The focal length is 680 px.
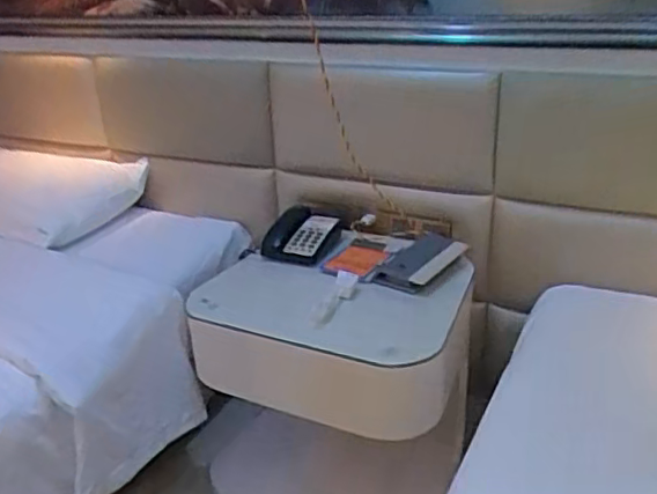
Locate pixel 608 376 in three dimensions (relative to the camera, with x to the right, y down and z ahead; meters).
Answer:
(0.516, 0.238, 1.276)

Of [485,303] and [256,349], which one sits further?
[485,303]

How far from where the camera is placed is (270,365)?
4.651ft

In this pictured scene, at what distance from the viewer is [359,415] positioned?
4.528 ft

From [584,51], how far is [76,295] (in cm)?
127.8

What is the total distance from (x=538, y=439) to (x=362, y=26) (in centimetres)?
115.5

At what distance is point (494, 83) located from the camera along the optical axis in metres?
1.688

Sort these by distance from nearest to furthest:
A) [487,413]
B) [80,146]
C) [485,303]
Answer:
[487,413], [485,303], [80,146]

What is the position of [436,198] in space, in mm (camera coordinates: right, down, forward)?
(287, -129, 1815)

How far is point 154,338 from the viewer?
153.8 centimetres

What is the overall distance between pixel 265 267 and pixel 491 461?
803 mm

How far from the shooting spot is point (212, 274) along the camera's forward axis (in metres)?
1.771

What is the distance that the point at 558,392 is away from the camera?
49.79 inches

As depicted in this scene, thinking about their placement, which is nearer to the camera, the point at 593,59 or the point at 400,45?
the point at 593,59

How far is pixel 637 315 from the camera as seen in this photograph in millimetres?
1486

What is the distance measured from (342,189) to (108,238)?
66.0 centimetres

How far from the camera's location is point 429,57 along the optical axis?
1.735m

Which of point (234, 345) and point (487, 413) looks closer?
point (487, 413)

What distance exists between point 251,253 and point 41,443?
0.698 metres

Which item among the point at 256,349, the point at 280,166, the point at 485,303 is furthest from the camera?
the point at 280,166

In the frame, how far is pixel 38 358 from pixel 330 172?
88.1 centimetres

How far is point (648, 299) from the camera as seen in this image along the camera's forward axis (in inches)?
60.96

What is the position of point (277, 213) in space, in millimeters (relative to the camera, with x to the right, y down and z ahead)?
(-163, -106, 2145)
